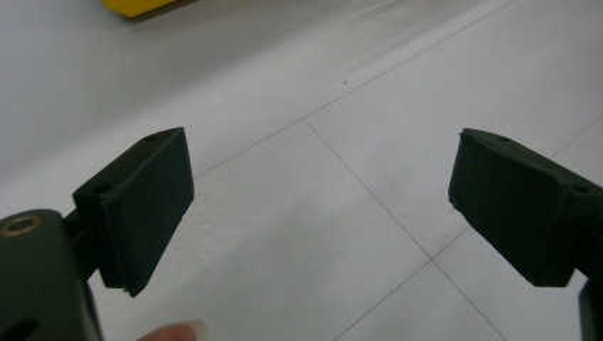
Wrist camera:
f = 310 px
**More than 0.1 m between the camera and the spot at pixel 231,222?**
Yep.

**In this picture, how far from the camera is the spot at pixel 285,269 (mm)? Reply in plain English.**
Measured from the camera, the spot at pixel 285,269 is 128 mm away.

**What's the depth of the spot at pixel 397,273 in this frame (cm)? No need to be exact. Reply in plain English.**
The spot at pixel 397,273 sits 13 cm from the camera.

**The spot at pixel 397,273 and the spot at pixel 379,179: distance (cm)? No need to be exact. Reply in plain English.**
The spot at pixel 397,273 and the spot at pixel 379,179 are 4 cm apart.

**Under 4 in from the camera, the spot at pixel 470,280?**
Nope.

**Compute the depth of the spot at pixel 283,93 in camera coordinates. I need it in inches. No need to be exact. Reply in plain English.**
The spot at pixel 283,93 is at a depth of 7 in.

